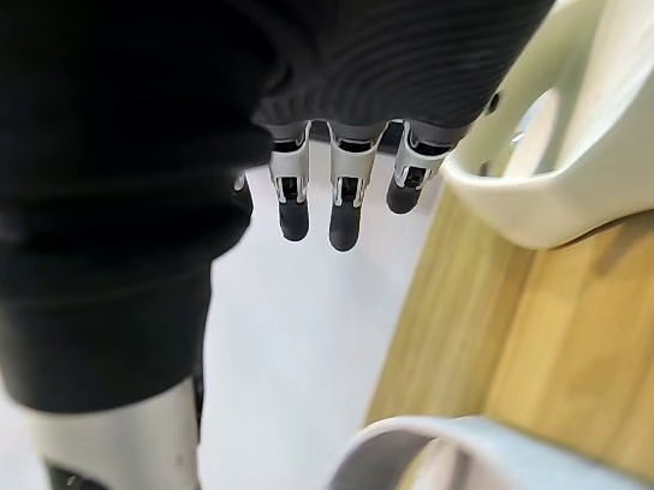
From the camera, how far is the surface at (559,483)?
The surface at (559,483) is at a depth of 0.103 metres.
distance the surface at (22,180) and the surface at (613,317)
The surface at (613,317) lies at a distance from the surface at (22,180) of about 0.193 metres.
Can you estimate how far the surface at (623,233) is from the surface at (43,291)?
The 3D distance between the surface at (43,291) and the surface at (623,233) comes to 0.199 metres.
